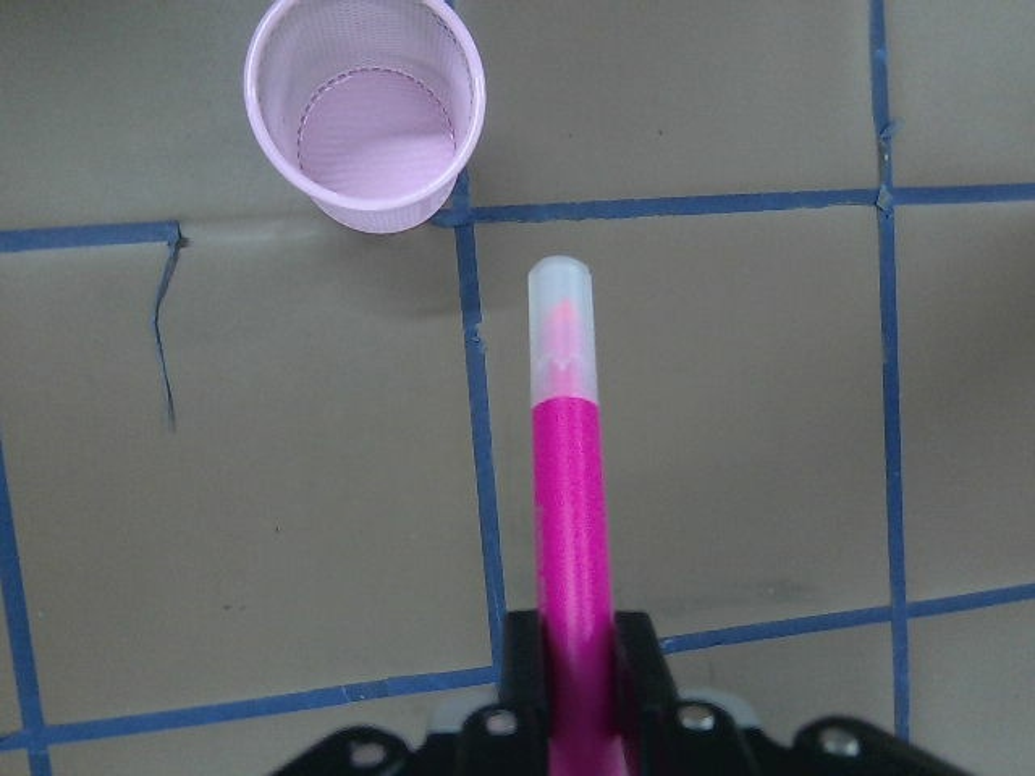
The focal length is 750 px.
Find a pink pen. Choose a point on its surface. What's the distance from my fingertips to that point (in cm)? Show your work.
Where the fingertips would meet: at (576, 658), depth ≈ 16.0 cm
Pink pen: at (576, 607), depth ≈ 14.7 cm
Forward = object depth − fingertip depth = 14.7 − 16.0 = -1.3 cm
Right of the fingertips ≈ -0.1 cm
Down from the fingertips ≈ -1.5 cm
Distance = √(forward² + right² + down²) = √((-1.3)² + (-0.1)² + (-1.5)²) = 2.0 cm
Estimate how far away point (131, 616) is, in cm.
38.4
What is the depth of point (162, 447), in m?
0.38
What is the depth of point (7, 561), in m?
0.37
